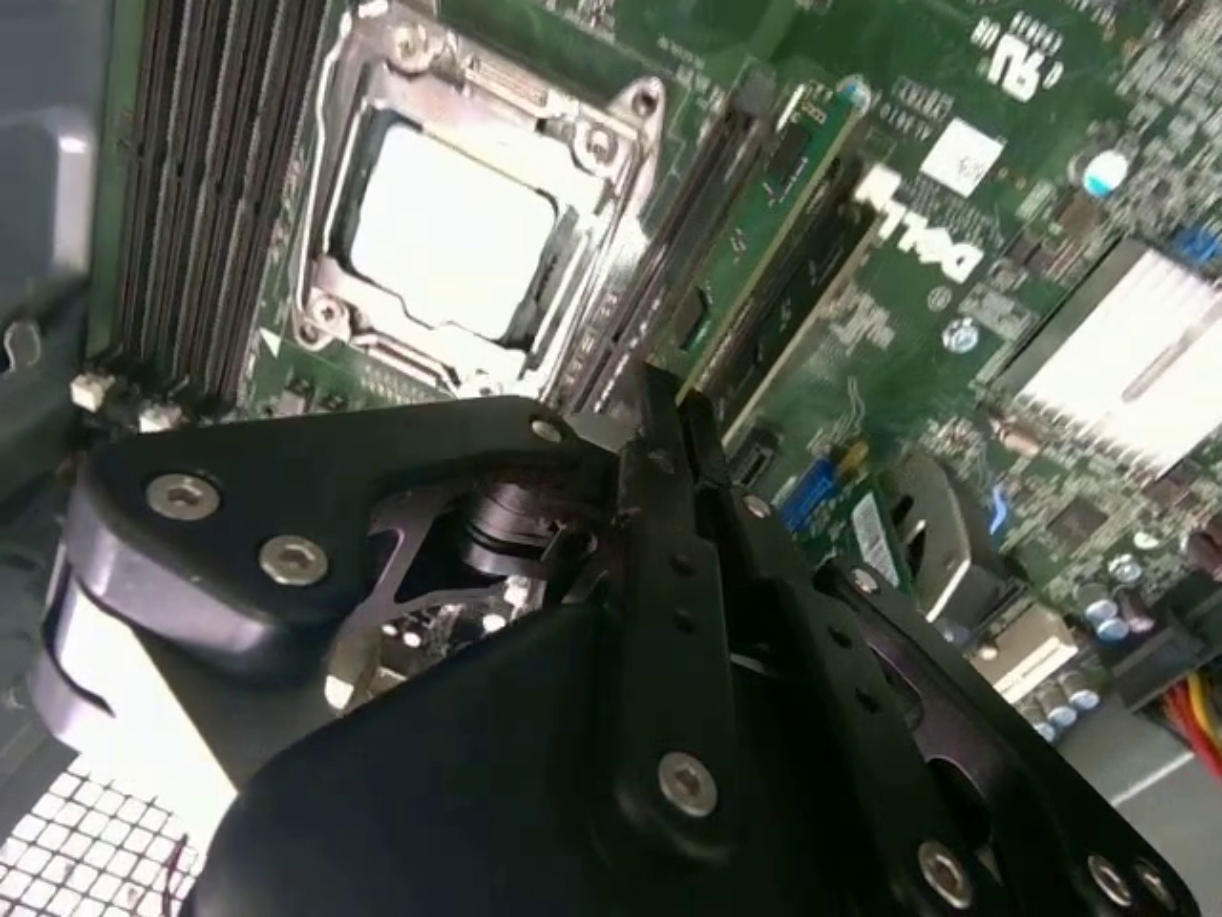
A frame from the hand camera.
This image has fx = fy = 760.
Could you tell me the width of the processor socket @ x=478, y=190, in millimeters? 75 mm
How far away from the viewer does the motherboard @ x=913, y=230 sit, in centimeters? 17.3 cm
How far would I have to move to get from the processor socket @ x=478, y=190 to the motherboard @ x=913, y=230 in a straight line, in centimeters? 10.1 cm
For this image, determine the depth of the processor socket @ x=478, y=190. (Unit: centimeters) 17.5 cm
